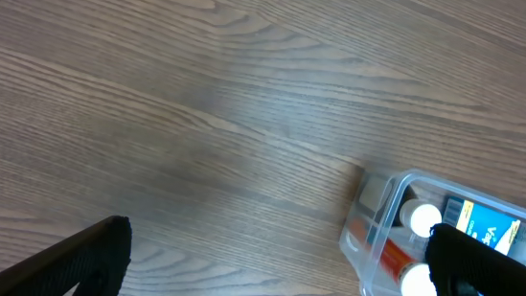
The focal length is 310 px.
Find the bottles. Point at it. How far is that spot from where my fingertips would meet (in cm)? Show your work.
Where the fingertips would meet: at (275, 234), depth ≈ 9.5 cm
Bottles: at (421, 217), depth ≈ 27.1 cm
Ahead = object depth - fingertip depth = 27.1 - 9.5 = 17.6 cm
Right of the fingertips ≈ 12.6 cm
Down from the fingertips ≈ 4.8 cm
Total distance = sqrt(ahead^2 + right^2 + down^2) = sqrt(17.6^2 + 12.6^2 + 4.8^2) = 22.2 cm
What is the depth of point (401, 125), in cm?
38.9
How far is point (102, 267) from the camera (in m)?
0.082
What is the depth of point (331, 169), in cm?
37.6
